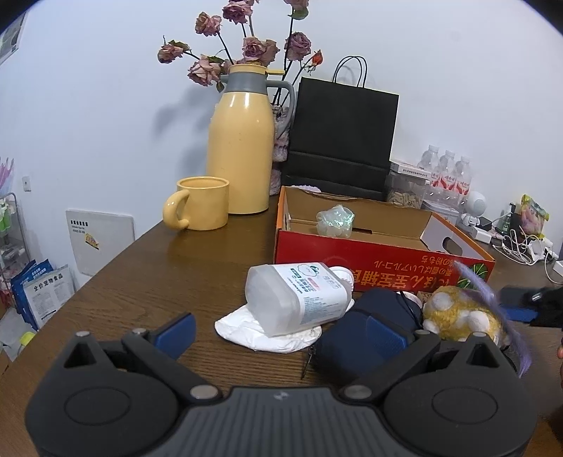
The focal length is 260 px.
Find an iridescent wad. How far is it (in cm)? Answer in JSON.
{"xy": [334, 219], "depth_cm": 42.1}
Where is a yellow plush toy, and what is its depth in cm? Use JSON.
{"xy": [454, 312], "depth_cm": 21.4}
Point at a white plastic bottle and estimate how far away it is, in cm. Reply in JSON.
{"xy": [299, 299], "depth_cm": 21.2}
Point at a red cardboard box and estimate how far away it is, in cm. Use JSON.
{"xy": [387, 260], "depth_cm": 29.3}
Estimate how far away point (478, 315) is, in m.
0.184
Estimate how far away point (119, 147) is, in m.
0.748
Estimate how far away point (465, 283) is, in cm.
30.5
